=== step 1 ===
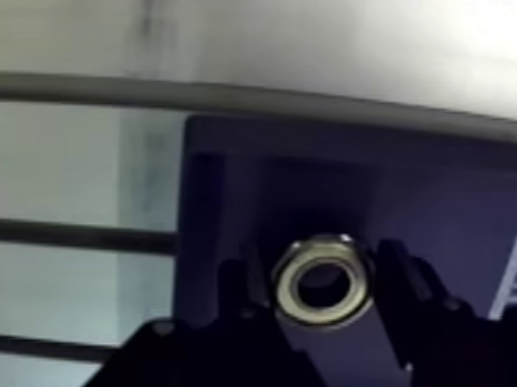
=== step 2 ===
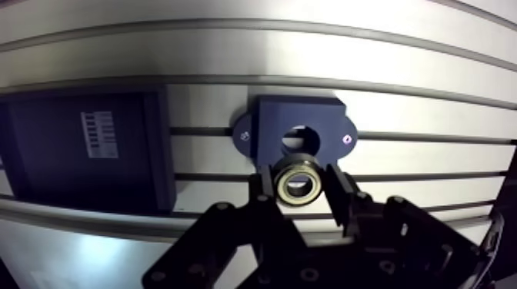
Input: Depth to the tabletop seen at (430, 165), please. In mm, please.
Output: 296 mm
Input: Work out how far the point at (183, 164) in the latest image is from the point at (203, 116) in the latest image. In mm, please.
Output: 57 mm
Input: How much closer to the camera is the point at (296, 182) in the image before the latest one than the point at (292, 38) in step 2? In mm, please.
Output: 56 mm
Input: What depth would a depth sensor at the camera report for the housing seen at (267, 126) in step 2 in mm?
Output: 249 mm
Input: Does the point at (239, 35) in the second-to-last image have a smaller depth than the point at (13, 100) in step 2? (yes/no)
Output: yes
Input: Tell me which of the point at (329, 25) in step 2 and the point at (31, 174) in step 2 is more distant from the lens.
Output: the point at (31, 174) in step 2
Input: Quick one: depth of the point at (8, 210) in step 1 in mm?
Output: 186 mm
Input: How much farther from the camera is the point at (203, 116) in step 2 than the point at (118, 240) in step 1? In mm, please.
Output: 71 mm
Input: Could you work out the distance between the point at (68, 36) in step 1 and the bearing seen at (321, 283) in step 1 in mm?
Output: 106 mm
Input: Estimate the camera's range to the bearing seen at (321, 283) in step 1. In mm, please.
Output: 185 mm
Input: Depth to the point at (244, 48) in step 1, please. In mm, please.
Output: 171 mm
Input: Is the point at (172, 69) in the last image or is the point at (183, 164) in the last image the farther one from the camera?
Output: the point at (183, 164) in the last image
